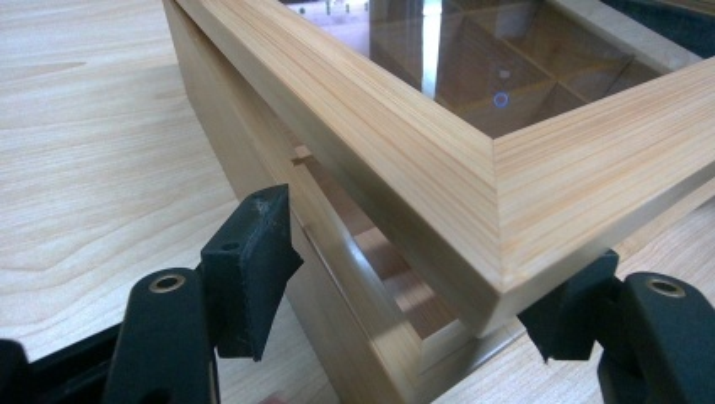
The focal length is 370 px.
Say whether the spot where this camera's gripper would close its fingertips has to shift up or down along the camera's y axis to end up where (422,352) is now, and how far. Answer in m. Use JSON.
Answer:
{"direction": "down", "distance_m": 0.026}

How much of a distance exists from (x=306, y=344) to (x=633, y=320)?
0.125 metres

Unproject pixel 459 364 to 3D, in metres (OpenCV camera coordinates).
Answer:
(0.022, 0.034, 0.077)

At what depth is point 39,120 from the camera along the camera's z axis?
215mm

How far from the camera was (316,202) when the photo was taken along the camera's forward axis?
98mm

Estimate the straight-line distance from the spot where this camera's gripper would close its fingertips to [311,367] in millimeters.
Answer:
78

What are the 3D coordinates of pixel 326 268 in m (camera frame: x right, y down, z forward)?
(-0.007, 0.016, 0.087)

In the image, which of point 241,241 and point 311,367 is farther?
point 311,367

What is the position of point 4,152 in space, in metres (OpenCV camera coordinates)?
(-0.192, -0.027, 0.198)

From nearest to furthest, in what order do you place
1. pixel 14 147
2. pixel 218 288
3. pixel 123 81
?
pixel 218 288
pixel 14 147
pixel 123 81

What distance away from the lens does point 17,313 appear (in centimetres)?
15.0

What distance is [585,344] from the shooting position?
0.239 feet

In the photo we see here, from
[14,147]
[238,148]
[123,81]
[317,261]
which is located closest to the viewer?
[317,261]

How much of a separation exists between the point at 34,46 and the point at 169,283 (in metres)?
0.295

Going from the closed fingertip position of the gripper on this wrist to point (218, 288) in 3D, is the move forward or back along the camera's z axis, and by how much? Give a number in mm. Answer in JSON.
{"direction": "back", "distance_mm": 43}

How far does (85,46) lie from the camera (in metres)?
0.264

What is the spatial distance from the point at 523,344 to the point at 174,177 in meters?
0.198

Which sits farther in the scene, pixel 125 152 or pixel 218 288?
pixel 125 152

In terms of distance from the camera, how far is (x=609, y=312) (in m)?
0.067

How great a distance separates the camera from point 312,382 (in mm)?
148

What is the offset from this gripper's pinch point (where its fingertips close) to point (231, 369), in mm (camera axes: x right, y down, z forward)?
(-60, 60, 34)

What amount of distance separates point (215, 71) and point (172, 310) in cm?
11.9

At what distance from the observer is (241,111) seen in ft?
0.420

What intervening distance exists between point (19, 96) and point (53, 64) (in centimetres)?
3.6

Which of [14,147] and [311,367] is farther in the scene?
[14,147]

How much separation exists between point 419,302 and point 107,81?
0.246 meters

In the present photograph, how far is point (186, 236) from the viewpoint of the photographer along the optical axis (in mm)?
181
